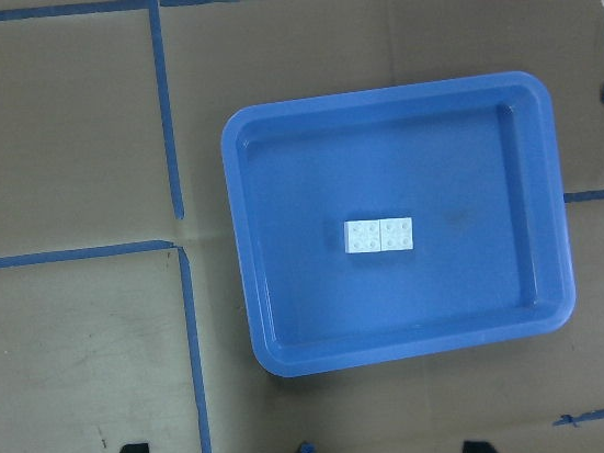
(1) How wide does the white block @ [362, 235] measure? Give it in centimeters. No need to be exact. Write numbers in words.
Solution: four centimetres
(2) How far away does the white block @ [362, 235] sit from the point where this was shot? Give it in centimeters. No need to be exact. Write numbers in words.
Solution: fifty-one centimetres
